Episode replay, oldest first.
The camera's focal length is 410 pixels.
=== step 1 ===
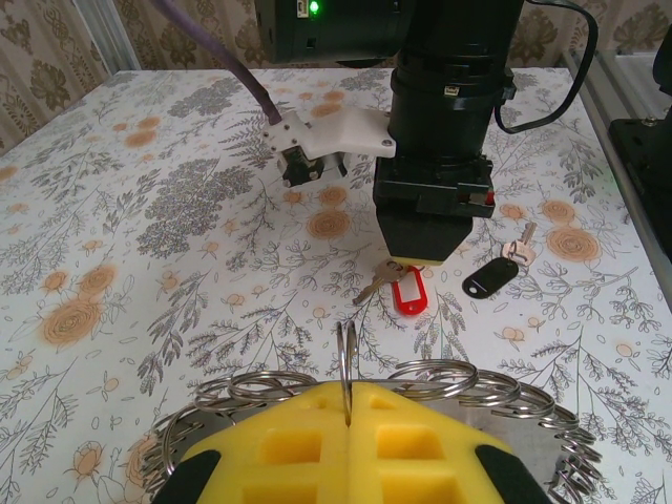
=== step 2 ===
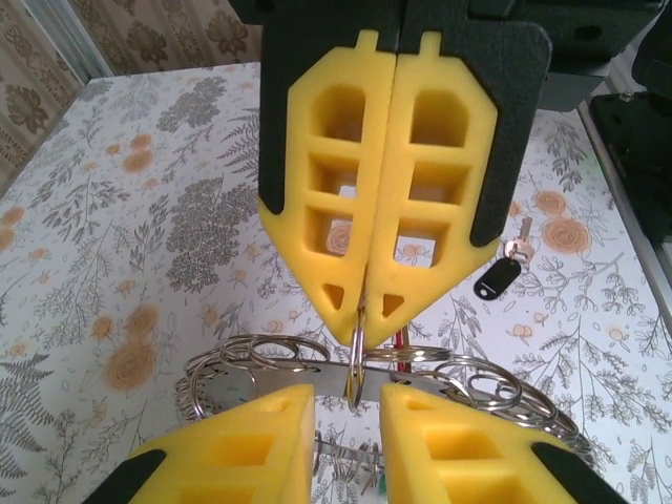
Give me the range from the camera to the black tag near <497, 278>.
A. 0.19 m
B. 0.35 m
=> B.
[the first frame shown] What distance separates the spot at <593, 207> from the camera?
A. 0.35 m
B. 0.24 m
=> A.
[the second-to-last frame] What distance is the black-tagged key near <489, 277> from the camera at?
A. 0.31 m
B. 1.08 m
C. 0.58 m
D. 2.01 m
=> A.
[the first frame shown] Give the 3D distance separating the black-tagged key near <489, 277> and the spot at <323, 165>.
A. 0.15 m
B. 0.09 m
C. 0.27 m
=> A.
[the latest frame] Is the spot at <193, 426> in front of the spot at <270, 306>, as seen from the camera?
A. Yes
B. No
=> A.
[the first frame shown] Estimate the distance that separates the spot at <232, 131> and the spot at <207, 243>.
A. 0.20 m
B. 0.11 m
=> A.
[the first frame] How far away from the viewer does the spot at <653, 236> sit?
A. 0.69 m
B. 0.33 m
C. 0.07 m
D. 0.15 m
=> B.
